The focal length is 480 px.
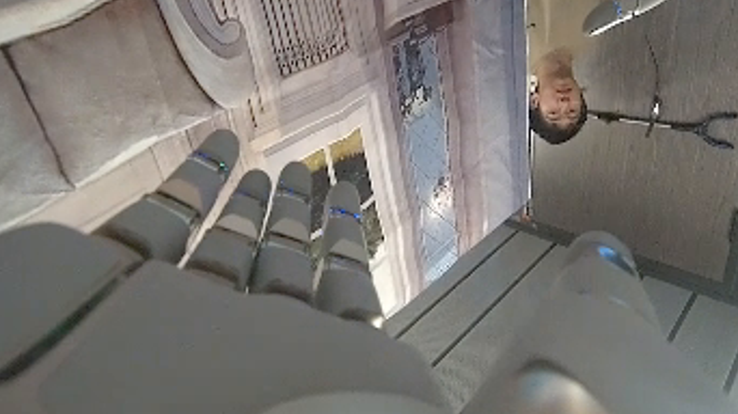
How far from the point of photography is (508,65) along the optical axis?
964 mm

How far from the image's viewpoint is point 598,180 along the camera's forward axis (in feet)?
5.440

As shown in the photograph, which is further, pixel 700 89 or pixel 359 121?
pixel 700 89

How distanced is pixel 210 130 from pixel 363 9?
293mm

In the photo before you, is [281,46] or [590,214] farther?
[590,214]

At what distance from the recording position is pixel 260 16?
2.087 ft

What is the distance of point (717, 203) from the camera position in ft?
4.595

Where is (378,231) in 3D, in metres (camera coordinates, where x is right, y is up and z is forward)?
(0.018, -0.040, 0.867)

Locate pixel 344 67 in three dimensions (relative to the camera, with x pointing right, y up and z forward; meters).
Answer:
(-0.038, 0.201, 0.740)

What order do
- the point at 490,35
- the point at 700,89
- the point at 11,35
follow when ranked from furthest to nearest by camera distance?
the point at 700,89 > the point at 490,35 > the point at 11,35

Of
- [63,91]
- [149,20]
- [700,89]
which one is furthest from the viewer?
[700,89]

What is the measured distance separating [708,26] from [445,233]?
3.069ft

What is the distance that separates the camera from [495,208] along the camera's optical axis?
3.459 ft

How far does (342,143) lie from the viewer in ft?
2.542

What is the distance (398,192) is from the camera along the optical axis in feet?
2.858

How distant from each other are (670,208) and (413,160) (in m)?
1.086

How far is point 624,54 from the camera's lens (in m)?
1.435

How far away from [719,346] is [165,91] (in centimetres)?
152.1

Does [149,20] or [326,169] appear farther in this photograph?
[326,169]

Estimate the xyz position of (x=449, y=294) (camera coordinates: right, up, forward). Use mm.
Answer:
(302, -297, 1791)

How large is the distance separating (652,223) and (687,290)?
21.3 cm

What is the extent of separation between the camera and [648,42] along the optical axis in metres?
1.372

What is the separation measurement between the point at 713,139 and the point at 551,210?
61.6 centimetres
